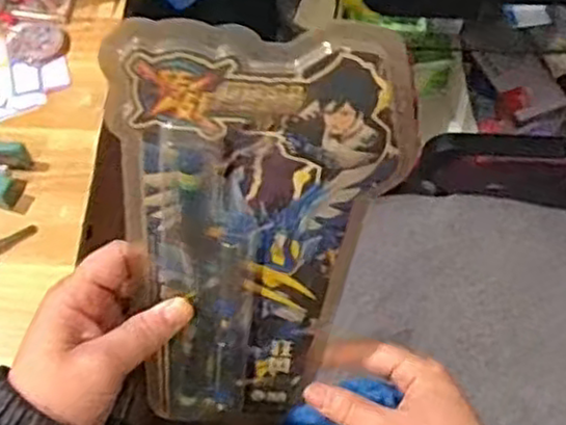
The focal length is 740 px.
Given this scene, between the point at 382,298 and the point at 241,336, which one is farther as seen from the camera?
the point at 382,298

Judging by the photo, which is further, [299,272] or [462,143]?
[462,143]

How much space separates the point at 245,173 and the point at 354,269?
66.6cm

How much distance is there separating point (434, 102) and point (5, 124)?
693mm

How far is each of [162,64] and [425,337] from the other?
0.74 meters

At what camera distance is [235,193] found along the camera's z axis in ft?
1.22

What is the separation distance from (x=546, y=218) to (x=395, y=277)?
0.23m

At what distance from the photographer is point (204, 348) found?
17.07 inches

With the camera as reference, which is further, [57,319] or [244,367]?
[244,367]

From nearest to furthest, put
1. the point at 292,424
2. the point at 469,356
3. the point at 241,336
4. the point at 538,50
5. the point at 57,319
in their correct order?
the point at 57,319
the point at 241,336
the point at 292,424
the point at 469,356
the point at 538,50

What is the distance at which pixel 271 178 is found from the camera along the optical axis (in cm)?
36.6

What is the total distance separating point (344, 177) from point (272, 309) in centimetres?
10.1

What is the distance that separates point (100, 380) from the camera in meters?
0.38

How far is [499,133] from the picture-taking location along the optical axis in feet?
3.69

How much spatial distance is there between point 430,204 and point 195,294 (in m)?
0.69

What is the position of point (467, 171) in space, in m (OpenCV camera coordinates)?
(0.286, -0.063, 1.142)

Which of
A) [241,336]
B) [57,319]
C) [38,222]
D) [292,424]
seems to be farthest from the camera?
[38,222]

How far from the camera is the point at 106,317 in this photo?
0.41 metres

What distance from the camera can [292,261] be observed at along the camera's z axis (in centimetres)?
40.3

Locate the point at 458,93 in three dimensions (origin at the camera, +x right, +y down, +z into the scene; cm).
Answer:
(27.5, -18.7, 115.3)

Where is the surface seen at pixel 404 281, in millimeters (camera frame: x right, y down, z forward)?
(166, 94, 1010)

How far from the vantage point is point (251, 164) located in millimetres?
361

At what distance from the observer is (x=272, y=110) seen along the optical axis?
0.34 meters
